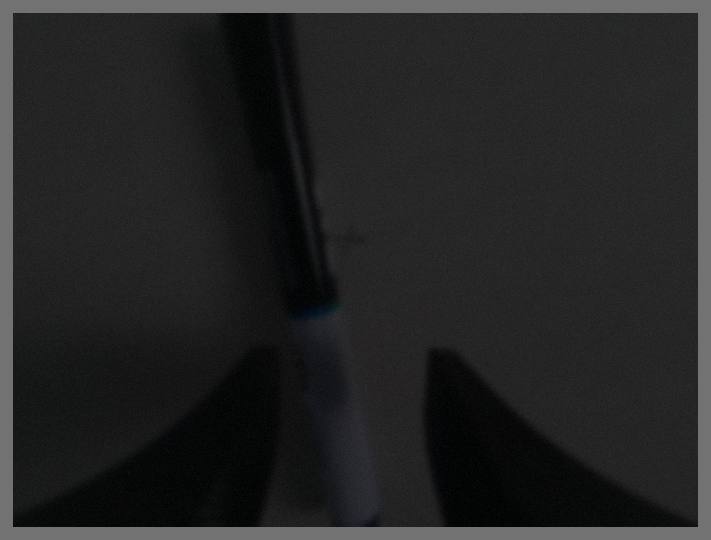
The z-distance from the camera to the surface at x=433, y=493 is 16 centimetres.
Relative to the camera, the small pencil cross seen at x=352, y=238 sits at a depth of 14 centimetres.
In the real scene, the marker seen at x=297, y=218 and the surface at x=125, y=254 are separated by 5 centimetres, point to point.
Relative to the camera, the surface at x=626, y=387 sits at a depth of 16 centimetres.
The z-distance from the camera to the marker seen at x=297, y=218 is 12 centimetres.
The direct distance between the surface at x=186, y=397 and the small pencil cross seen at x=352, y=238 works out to 7 centimetres.
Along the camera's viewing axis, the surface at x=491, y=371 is 15 centimetres out.
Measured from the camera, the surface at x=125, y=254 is 14 centimetres away.
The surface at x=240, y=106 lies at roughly 14 centimetres from the camera.
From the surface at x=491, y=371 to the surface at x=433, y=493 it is 4 centimetres.
